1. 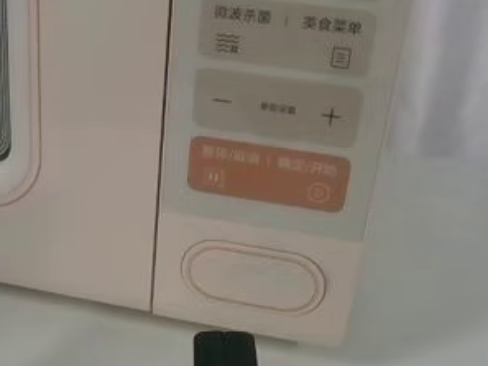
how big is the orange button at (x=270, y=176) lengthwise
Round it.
approx. 2 inches
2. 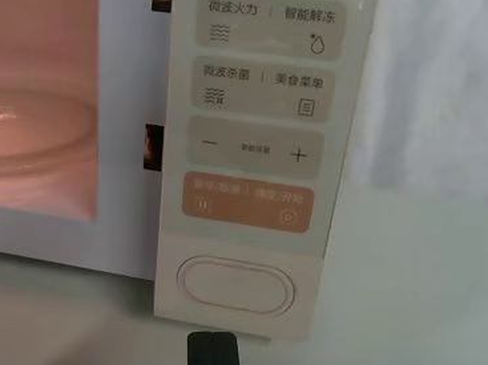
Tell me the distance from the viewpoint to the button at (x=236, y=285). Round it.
approx. 10 inches
